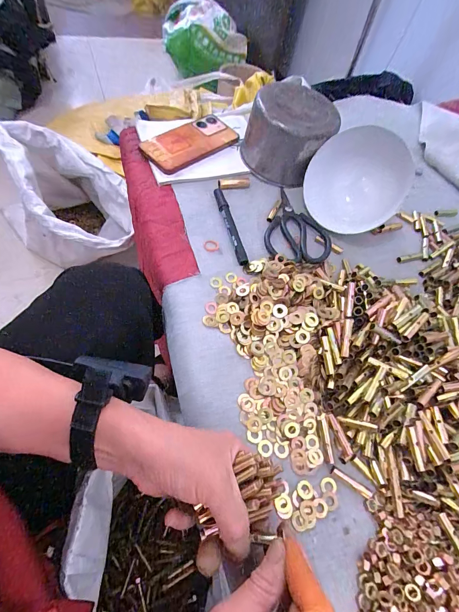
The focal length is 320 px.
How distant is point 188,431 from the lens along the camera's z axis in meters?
0.270

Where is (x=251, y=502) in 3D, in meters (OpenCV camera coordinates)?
(0.017, 0.154, 0.252)

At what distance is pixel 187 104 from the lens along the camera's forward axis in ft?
3.156

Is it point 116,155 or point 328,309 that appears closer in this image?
point 328,309

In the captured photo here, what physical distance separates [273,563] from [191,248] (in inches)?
13.49

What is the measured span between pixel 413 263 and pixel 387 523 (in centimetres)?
34.3

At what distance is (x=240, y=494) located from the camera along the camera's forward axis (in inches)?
9.87

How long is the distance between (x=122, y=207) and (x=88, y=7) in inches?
35.20

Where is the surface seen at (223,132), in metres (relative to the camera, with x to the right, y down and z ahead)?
(-0.010, -0.283, 0.526)

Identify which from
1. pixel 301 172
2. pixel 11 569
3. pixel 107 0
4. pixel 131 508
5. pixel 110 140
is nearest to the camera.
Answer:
pixel 11 569

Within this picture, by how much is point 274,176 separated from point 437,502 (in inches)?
18.06

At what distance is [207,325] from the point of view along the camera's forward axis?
384mm

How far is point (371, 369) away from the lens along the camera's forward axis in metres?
0.371

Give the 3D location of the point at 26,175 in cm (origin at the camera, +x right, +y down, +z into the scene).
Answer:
(-37.7, -24.3, 59.6)

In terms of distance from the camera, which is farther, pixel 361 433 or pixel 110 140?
pixel 110 140

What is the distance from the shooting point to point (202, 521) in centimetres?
25.9

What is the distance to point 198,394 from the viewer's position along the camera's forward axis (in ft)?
1.171

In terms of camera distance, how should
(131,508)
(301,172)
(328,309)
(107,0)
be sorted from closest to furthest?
(328,309) < (301,172) < (131,508) < (107,0)

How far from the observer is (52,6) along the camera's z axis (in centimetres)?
111.6

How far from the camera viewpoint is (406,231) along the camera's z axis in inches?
19.93

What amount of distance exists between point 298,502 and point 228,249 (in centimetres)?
30.6

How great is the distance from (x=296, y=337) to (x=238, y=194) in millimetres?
251

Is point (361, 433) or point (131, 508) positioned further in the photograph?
point (131, 508)
